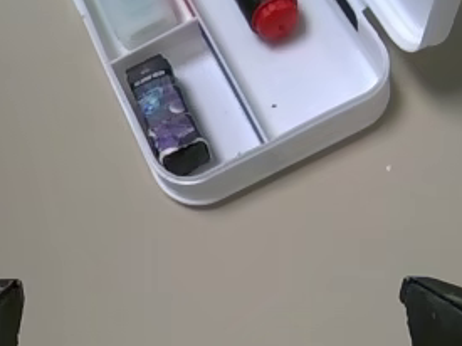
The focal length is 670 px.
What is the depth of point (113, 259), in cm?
23.0
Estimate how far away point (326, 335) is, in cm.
20.1
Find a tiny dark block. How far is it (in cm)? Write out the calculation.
Position in the image: (167, 116)
Edges: (143, 129), (187, 108)
Apparent size = sqrt((187 - 143)^2 + (129 - 108)^2) = 49 px
True size ≈ 1.7 cm
Depth = focal length * true size / apparent size = 670 * 1.7 / 49 = 23.2 cm
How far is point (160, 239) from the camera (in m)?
0.228
